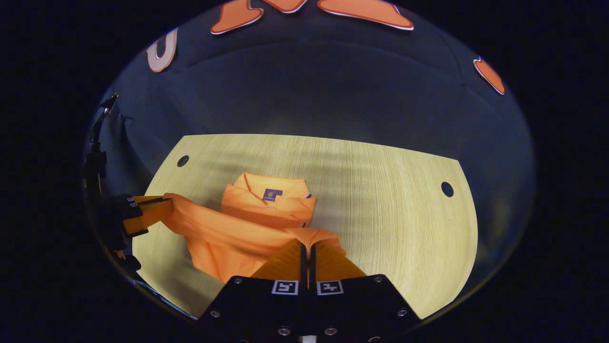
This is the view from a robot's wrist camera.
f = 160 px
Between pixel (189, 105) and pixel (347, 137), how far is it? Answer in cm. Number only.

49.9

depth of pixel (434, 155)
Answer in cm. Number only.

37.2

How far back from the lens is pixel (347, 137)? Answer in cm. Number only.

39.2

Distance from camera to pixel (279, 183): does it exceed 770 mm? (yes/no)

no

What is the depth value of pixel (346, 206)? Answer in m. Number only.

0.310

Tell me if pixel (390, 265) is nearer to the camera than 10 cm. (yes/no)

no

